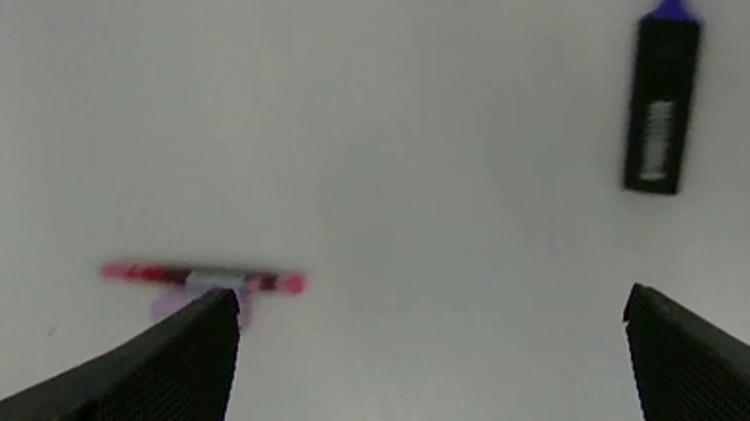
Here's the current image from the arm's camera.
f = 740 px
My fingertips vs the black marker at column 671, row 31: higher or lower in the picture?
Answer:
The fingertips are lower in the picture.
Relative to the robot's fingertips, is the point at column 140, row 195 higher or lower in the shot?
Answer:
The point at column 140, row 195 is higher in the shot.
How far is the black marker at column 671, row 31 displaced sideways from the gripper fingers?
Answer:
Approximately 10.1 cm to the right.
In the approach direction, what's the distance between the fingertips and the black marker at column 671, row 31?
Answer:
Estimated 17.3 cm.
